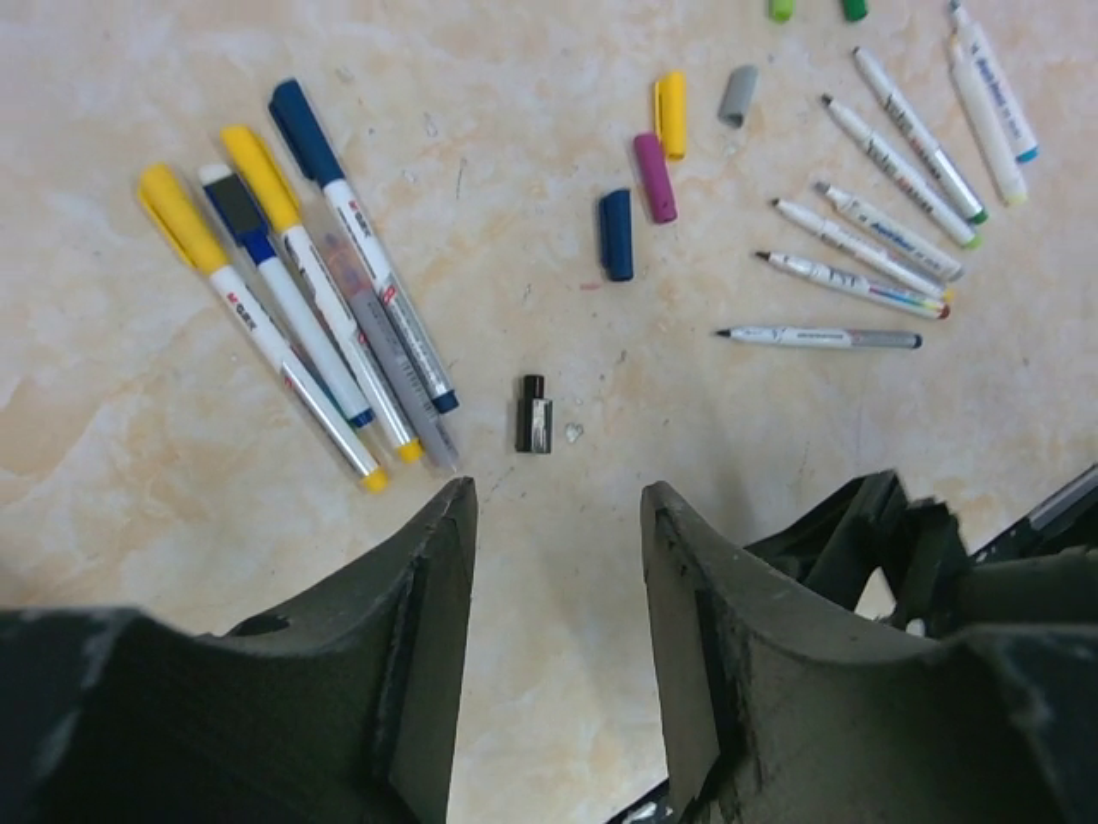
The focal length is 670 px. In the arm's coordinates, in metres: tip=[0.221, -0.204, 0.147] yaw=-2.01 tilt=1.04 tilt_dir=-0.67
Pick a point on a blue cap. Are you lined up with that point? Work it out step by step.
Blue cap: at (292, 112)
Where the gripper would land if lowered vertically: (447, 499)
Gap right in the picture ≈ -0.067 m
Gap up in the picture ≈ 0.147 m
Picture right, in the arm's axes = (cos(yaw), sin(yaw)) = (cos(-2.01), sin(-2.01)) = (-0.425, -0.905)
Picture up, in the arm's axes = (-sin(yaw), cos(yaw)) = (0.905, -0.425)
Move = gap right * picture right + gap up * picture up = -0.067 * (-0.425, -0.905) + 0.147 * (0.905, -0.425) = (0.162, -0.002) m
Target = tip + move = (0.221, -0.204) + (0.162, -0.002) = (0.383, -0.206) m
Distance to move = sqrt(0.162^2 + (-0.002)^2) = 0.162 m
Lined up (within 0.02 m)? 0.162 >= 0.02, so no
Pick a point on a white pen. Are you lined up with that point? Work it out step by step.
White pen: at (901, 172)
Where the gripper would land if lowered vertically: (447, 499)
Gap right in the picture ≈ 0.255 m
Gap up in the picture ≈ 0.184 m
Picture right, in the arm's axes = (cos(yaw), sin(yaw)) = (cos(-2.01), sin(-2.01)) = (-0.425, -0.905)
Picture up, in the arm's axes = (-sin(yaw), cos(yaw)) = (0.905, -0.425)
Move = gap right * picture right + gap up * picture up = 0.255 * (-0.425, -0.905) + 0.184 * (0.905, -0.425) = (0.058, -0.309) m
Target = tip + move = (0.221, -0.204) + (0.058, -0.309) = (0.279, -0.513) m
Distance to move = sqrt(0.058^2 + (-0.309)^2) = 0.314 m
Lined up (within 0.02 m)? 0.314 >= 0.02, so no
